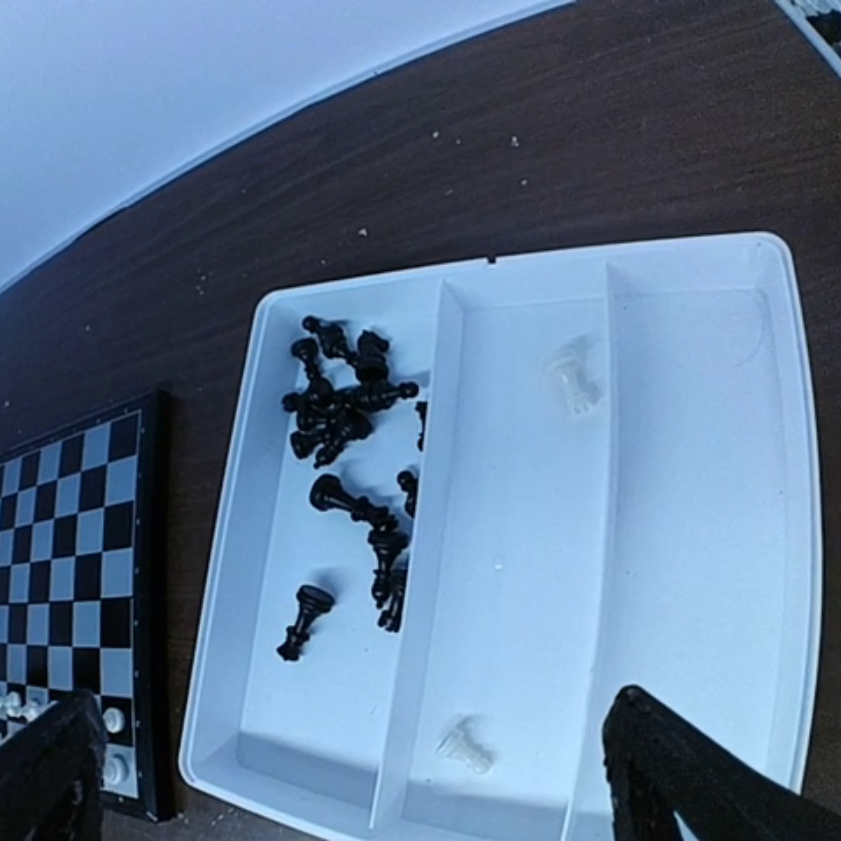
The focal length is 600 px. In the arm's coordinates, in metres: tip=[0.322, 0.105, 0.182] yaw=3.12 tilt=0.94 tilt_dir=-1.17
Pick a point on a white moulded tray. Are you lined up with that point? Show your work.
White moulded tray: at (631, 542)
Spot straight below the gripper: (554, 681)
Gap right in the image ≈ 0.040 m
Gap up in the image ≈ 0.055 m
Image right, in the arm's axes = (cos(yaw), sin(yaw)) = (cos(3.12), sin(3.12)) = (-1.000, 0.022)
Image up, in the arm's axes = (-sin(yaw), cos(yaw)) = (-0.022, -1.000)
Move = gap right × image right + gap up × image up = 0.040 × (-1.000, 0.022) + 0.055 × (-0.022, -1.000) = (-0.041, -0.054) m
New position = tip + move = (0.322, 0.105) + (-0.041, -0.054) = (0.281, 0.051) m
Length of the move = √((-0.041)² + (-0.054)²) = 0.068 m
Lined up (within 0.02 m)? 0.068 ≥ 0.02, so no
